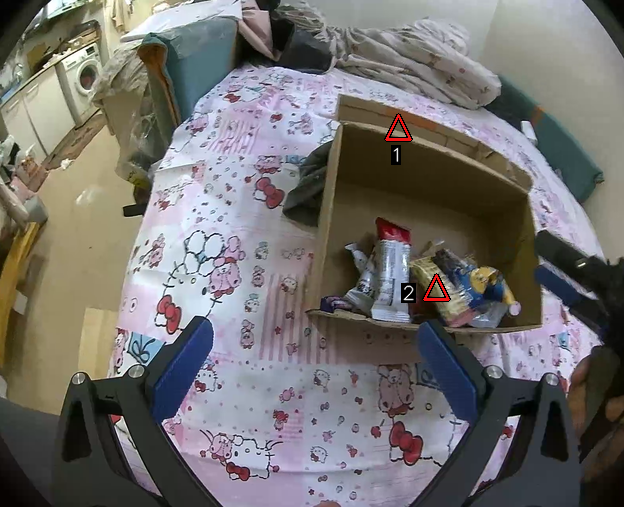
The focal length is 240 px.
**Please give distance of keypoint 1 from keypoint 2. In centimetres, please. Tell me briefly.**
Looks like 28.4 cm.

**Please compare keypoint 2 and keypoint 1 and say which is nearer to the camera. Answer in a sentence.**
Keypoint 2 sits closer.

